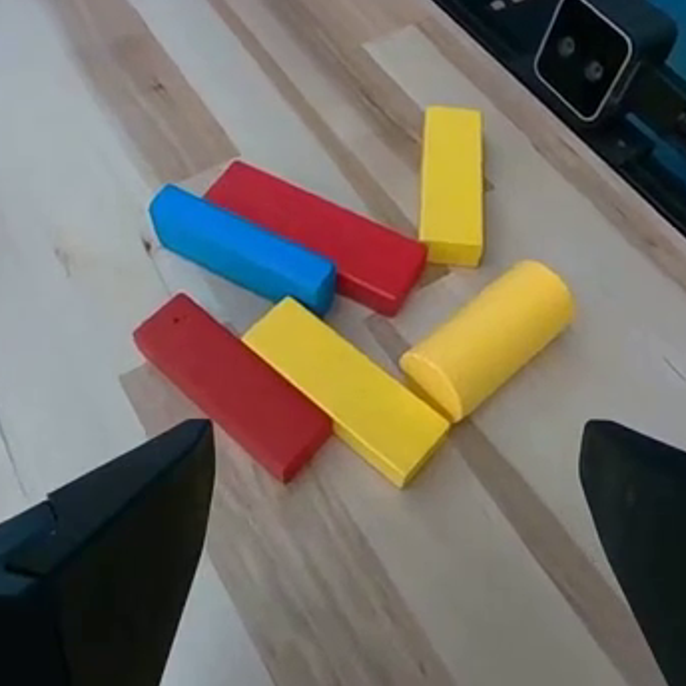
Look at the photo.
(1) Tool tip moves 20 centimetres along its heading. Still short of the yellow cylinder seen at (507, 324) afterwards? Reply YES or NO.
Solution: NO.
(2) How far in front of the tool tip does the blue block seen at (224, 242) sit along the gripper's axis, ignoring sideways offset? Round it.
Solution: ~14 centimetres.
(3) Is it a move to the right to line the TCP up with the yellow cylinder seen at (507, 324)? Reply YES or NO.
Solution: YES.
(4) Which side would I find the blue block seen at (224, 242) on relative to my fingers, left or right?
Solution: Left.
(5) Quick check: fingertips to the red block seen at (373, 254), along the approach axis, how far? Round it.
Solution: ~15 centimetres.
